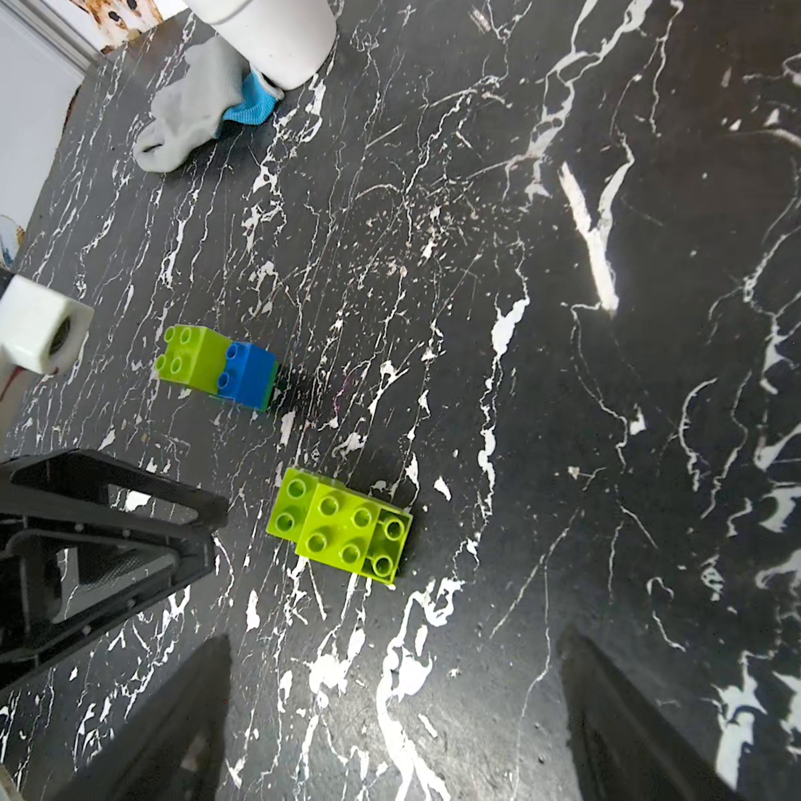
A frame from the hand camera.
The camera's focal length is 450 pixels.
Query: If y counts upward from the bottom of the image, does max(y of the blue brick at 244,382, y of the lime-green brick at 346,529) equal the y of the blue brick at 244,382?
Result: Yes.
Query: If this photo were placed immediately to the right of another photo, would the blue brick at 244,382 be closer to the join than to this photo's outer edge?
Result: Yes.
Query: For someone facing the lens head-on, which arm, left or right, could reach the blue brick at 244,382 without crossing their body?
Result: Right.
